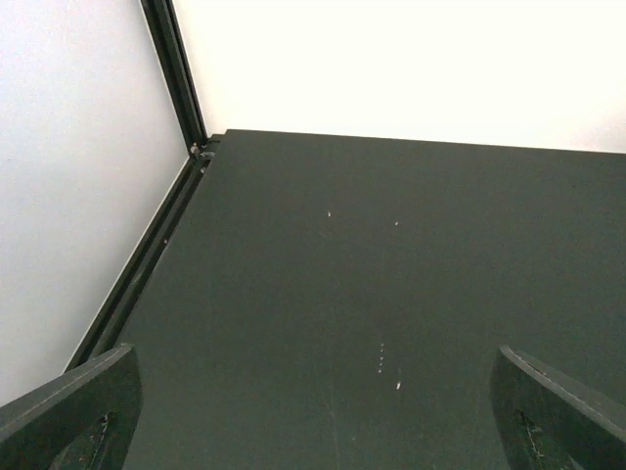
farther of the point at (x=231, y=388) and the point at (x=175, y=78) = point at (x=175, y=78)
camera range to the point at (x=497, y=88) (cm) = 52.4
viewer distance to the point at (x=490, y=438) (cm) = 31.3
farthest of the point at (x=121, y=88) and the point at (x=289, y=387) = point at (x=121, y=88)
